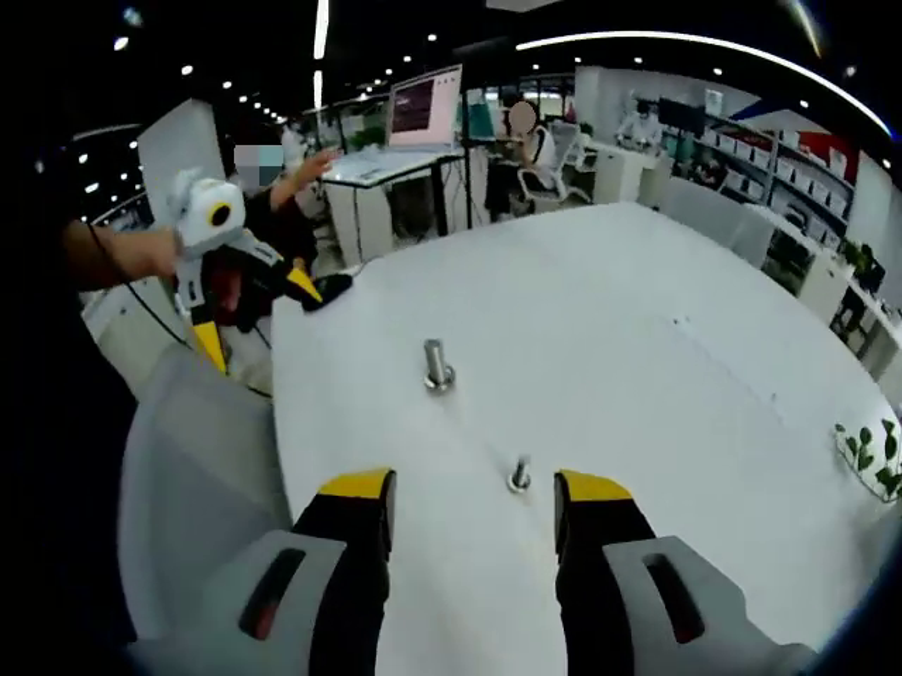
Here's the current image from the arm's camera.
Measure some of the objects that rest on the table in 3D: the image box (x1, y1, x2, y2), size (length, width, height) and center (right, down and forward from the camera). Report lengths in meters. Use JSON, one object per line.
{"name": "silver metal bolt", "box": [507, 455, 531, 493], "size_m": [0.020, 0.017, 0.031], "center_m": [0.060, 0.122, 0.235]}
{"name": "silver metal bolt", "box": [424, 339, 455, 393], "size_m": [0.032, 0.019, 0.067], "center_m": [-0.015, 0.034, 0.319]}

